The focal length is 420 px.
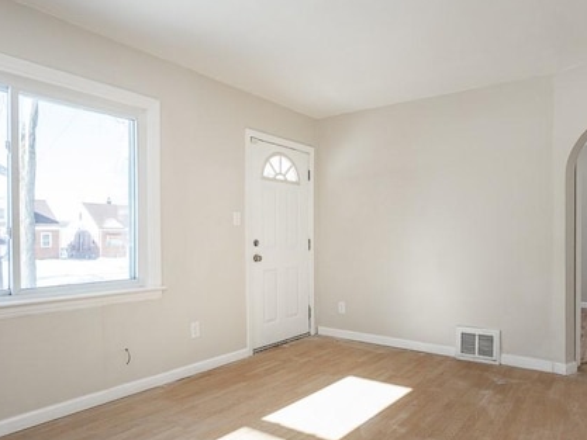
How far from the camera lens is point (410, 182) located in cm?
425

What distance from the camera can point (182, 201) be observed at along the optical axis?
3.60m

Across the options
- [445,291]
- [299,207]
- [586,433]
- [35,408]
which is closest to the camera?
[586,433]

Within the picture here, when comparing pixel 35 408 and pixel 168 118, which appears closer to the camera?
pixel 35 408

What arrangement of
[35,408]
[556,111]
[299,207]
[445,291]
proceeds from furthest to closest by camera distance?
[299,207], [445,291], [556,111], [35,408]

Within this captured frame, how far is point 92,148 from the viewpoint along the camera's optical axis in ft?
10.4

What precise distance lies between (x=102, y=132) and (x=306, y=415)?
248cm

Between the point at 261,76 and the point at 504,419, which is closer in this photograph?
the point at 504,419

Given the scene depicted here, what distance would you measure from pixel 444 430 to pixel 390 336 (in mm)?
1919

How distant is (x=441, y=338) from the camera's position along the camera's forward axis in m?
3.99

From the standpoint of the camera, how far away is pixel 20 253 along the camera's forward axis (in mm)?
2786

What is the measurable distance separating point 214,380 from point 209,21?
8.83ft

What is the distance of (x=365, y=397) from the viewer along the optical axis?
301cm

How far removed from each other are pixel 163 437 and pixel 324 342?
2316 mm

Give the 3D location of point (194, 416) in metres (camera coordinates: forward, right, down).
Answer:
(2.80, -0.63, 1.29)

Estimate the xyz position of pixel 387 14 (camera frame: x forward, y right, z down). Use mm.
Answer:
(2627, 604, -1301)

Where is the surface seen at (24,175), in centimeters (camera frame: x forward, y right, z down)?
(282, -168, -28)

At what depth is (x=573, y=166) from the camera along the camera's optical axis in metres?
3.40

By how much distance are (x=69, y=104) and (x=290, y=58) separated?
1.61 meters

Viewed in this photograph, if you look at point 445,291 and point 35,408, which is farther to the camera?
point 445,291

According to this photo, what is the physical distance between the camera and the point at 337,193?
15.9ft

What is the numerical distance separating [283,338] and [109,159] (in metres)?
2.50

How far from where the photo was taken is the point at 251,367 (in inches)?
148
